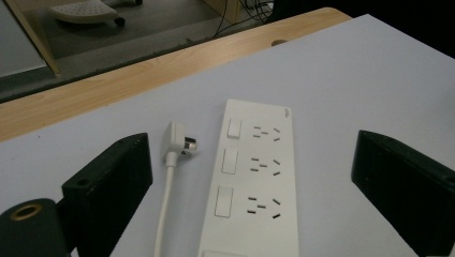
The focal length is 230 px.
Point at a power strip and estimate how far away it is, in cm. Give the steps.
Position in the image: (252, 182)
Endpoints: (213, 178), (294, 178)
Span in the image = 294 - 213 = 81 px
Real span ≈ 8.4 cm
Depth = focal length * real span / span in the image = 230 * 8.4 / 81 = 23.9 cm
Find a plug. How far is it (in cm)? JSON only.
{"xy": [177, 140], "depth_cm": 24.6}
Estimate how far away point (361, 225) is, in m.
0.24
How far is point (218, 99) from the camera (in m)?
0.34
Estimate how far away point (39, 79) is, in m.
1.22
